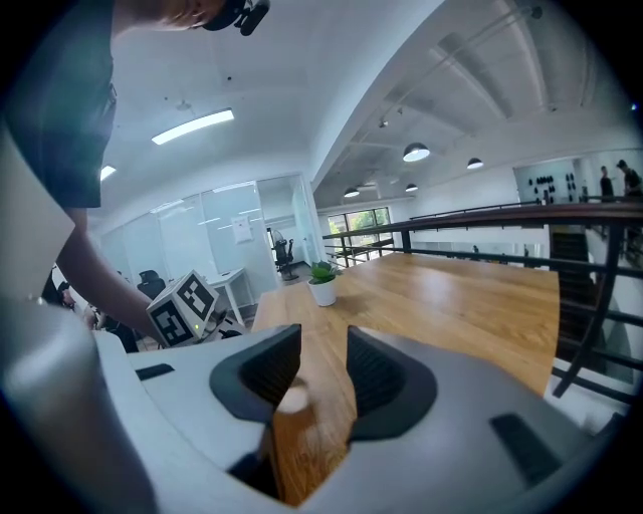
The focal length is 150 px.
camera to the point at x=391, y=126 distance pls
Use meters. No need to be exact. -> 3.1
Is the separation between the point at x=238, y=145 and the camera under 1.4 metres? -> No
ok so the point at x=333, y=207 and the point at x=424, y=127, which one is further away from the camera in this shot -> point at x=333, y=207
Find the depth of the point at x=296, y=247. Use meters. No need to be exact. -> 5.6
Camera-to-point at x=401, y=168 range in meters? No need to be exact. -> 5.6
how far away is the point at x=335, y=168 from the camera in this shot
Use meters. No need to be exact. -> 5.0
